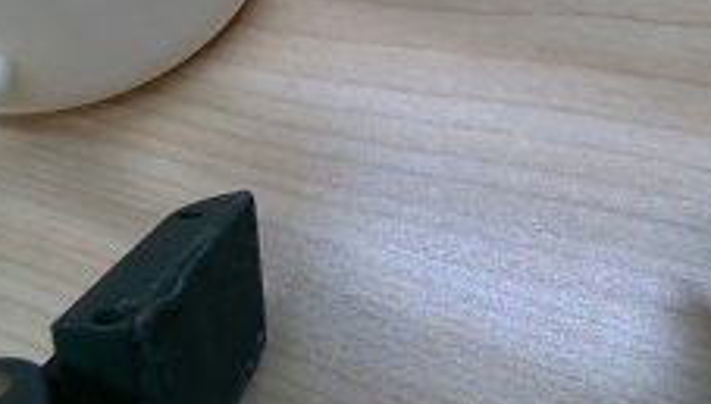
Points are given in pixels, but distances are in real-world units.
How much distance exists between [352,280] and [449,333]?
0.018 meters

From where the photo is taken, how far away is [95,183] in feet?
0.406

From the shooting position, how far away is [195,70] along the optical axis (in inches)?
5.27

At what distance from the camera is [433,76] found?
0.128m

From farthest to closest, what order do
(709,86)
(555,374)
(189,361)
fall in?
(709,86) → (555,374) → (189,361)

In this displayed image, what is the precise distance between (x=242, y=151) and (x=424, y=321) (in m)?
0.045

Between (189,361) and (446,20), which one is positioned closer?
(189,361)

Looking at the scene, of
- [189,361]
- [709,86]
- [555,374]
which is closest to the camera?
[189,361]

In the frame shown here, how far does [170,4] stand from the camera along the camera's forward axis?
11.8 centimetres

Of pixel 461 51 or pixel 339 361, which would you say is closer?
pixel 339 361

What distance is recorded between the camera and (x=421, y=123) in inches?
4.83

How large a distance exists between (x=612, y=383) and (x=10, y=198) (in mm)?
104

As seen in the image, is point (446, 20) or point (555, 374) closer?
point (555, 374)

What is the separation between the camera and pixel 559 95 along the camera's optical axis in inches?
4.83

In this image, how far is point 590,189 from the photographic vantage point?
0.112 m

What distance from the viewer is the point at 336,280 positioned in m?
0.110

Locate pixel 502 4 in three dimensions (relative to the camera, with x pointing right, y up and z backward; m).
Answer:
(0.030, 0.040, -0.135)

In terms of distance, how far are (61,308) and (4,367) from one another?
1.96 inches

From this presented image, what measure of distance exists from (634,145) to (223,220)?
7.4cm

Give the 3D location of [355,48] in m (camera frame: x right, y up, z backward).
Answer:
(0.000, 0.029, -0.133)

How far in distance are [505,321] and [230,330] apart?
43mm

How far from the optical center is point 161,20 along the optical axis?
119mm

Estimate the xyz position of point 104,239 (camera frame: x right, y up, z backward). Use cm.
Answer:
(-4.1, -0.6, -11.8)
